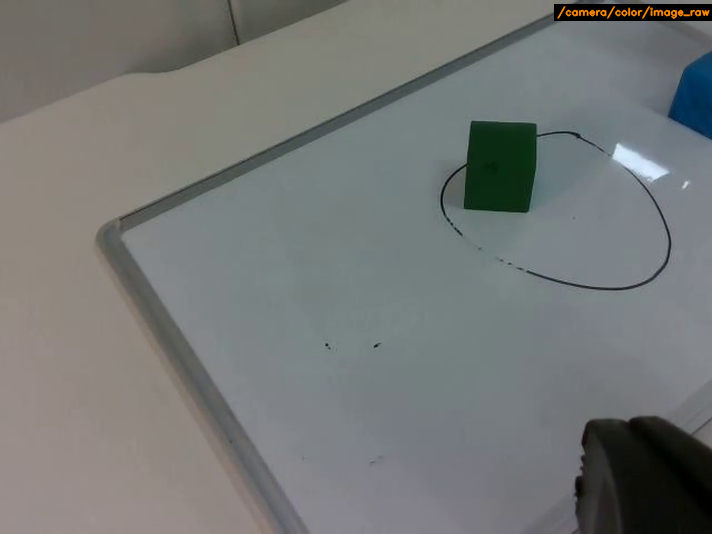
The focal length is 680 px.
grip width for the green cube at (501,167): 5.0 cm
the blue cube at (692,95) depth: 56.8 cm
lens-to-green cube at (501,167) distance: 50.4 cm
